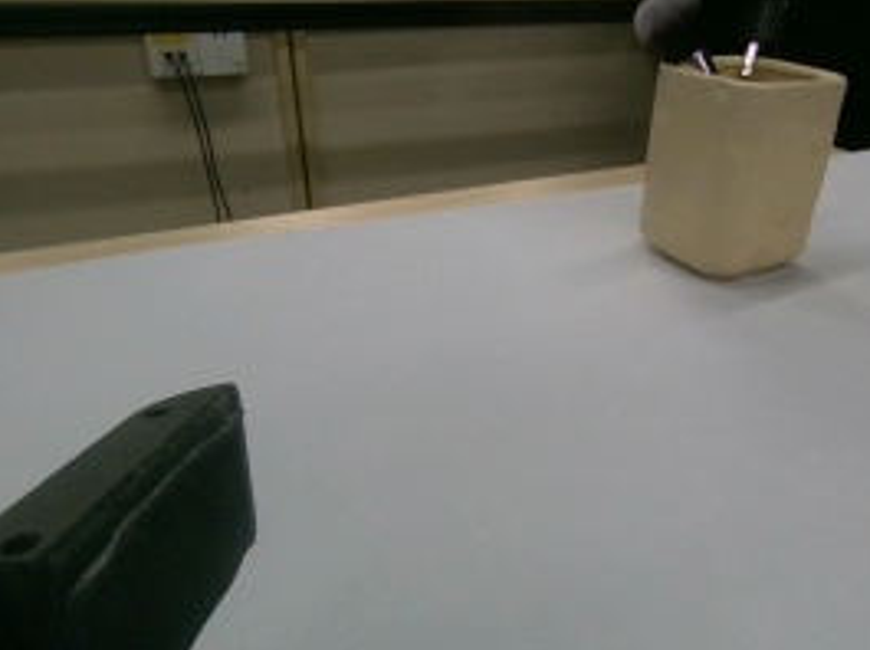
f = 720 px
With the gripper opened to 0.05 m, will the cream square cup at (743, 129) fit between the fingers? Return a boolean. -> false
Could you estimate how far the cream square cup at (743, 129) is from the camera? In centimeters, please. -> 36.1 cm
